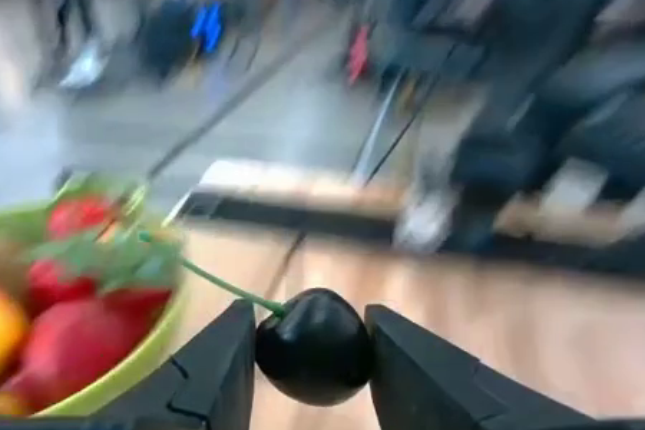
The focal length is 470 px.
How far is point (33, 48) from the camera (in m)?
4.46
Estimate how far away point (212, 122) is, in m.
3.55
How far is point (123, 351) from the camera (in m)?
0.18
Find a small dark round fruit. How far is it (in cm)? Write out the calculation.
Pixel: (313, 343)
Edges: (274, 384), (359, 318)
Size in pixels = √((359 - 274)² + (384 - 318)²) = 108 px
True size ≈ 2.3 cm
Distance from the camera = focal length × true size / size in pixels = 470 × 2.3 / 108 = 10.0 cm
